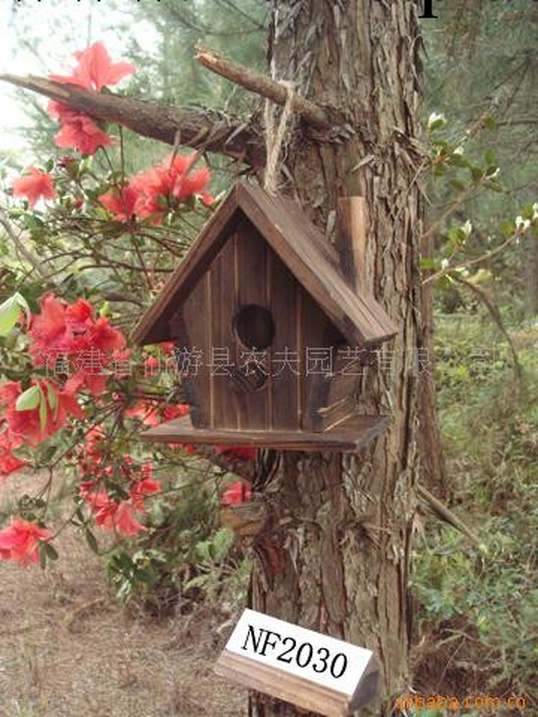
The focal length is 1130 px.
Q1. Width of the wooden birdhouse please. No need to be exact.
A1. 0.20 m

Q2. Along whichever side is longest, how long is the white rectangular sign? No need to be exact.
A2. 0.11 m

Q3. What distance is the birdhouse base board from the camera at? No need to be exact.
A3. 0.89 m

